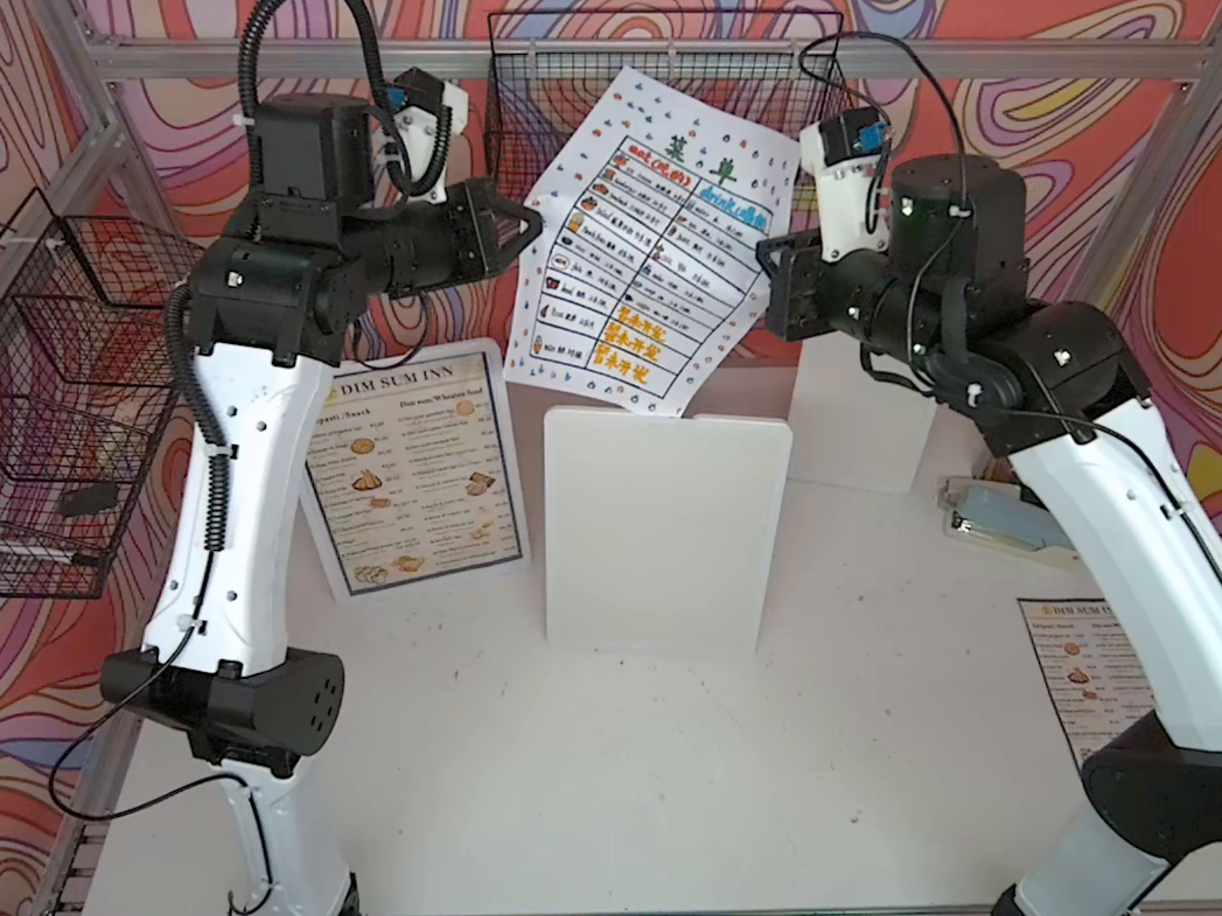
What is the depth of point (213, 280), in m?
0.473
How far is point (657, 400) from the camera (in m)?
0.781
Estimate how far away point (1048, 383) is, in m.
0.441
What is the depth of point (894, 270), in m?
0.499
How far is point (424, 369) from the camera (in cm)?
84.0
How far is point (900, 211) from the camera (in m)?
0.481
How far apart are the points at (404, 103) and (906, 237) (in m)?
0.346
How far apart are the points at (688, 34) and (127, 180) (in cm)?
66.0
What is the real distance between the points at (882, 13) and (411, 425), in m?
0.659
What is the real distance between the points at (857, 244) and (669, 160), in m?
0.189
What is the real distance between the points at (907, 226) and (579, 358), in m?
0.332
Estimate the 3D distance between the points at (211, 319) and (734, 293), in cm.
38.0
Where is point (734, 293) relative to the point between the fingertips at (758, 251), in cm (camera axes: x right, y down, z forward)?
-1.8, 3.2, 0.3
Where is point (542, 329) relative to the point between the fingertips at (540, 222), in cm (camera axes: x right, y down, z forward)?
-0.2, 8.0, 3.5
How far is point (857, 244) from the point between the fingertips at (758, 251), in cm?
10.4
